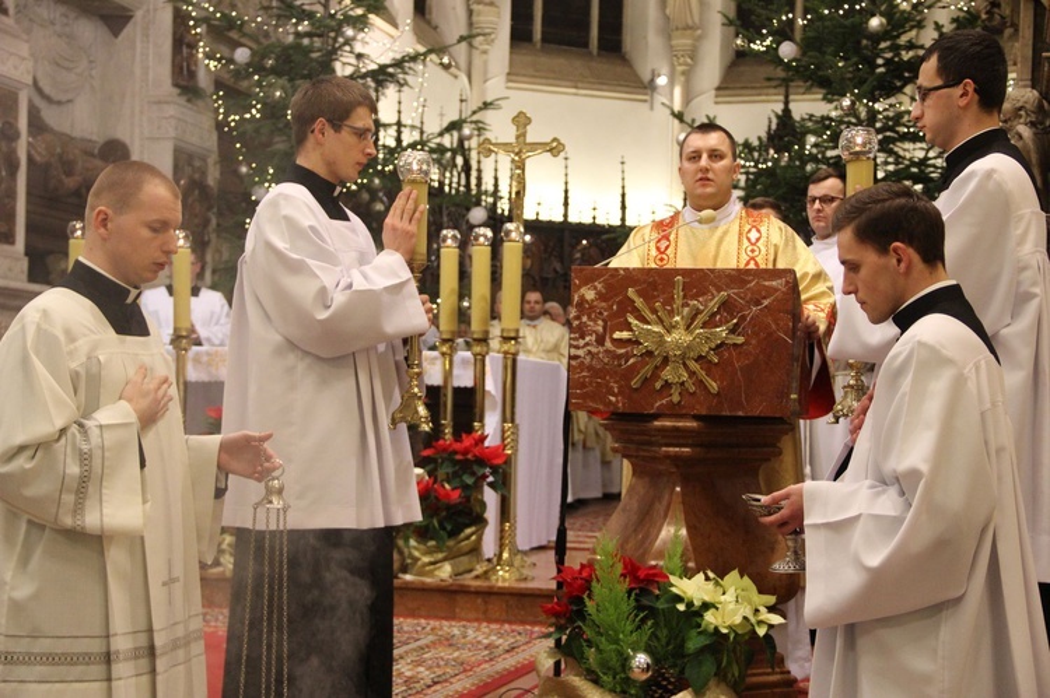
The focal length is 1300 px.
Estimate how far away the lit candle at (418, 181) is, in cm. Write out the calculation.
Edge pixels: (415, 150), (415, 275)
Actual size ≈ 38.4 cm
Size in pixels = 275 - 150 = 125 px
Distance = focal length * actual size / size in pixels = 1300 * 38.4 / 125 = 399.4 cm
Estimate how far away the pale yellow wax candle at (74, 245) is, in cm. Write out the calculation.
Edge pixels: (71, 221), (71, 268)
Actual size ≈ 20.6 cm
Size in pixels = 268 - 221 = 47 px
Distance = focal length * actual size / size in pixels = 1300 * 20.6 / 47 = 569.8 cm
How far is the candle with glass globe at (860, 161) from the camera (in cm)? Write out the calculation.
Edge pixels: (854, 126), (864, 189)
Actual size ≈ 17.8 cm
Size in pixels = sqrt((864 - 854)^2 + (189 - 126)^2) = 64 px
Distance = focal length * actual size / size in pixels = 1300 * 17.8 / 64 = 361.6 cm
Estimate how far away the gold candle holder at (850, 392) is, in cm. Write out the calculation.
Edge pixels: (849, 361), (838, 423)
Actual size ≈ 17.7 cm
Size in pixels = sqrt((849 - 838)^2 + (423 - 361)^2) = 63 px
Distance = focal length * actual size / size in pixels = 1300 * 17.7 / 63 = 365.2 cm
